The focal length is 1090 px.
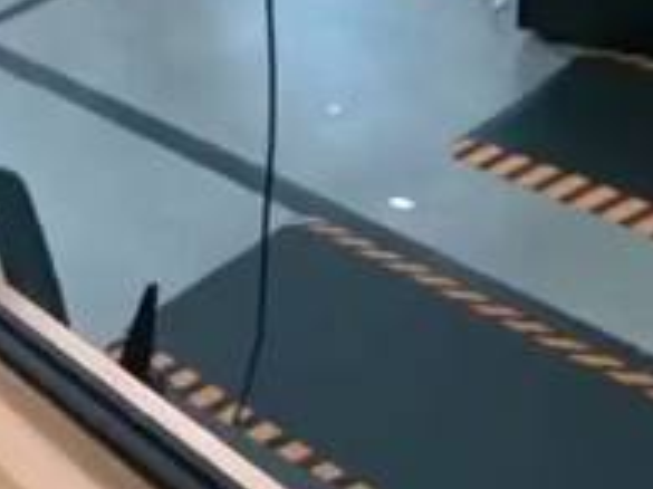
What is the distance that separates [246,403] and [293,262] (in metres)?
0.38

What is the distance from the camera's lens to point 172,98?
2.62 meters

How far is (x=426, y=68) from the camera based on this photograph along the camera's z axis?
2.60 meters

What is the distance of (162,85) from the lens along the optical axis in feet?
8.77

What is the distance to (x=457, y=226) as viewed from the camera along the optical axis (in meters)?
2.08

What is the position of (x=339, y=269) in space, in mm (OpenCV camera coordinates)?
(19, 48, 1997)

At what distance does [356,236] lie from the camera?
208.3cm

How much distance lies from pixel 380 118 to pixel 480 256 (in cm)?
55.6

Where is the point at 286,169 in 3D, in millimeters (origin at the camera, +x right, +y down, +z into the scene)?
(-90, -154, 2301)

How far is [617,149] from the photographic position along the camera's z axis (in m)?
2.23

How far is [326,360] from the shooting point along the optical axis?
1798 mm

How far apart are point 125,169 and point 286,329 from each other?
0.71 m

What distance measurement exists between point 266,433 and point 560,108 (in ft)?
3.57

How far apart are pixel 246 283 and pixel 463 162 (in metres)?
0.55

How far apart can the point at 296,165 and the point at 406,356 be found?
0.66m

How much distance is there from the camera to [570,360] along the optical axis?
5.763ft

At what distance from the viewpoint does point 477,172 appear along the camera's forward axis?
2.22m

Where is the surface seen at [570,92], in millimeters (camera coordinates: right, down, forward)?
(509, -317, 2437)
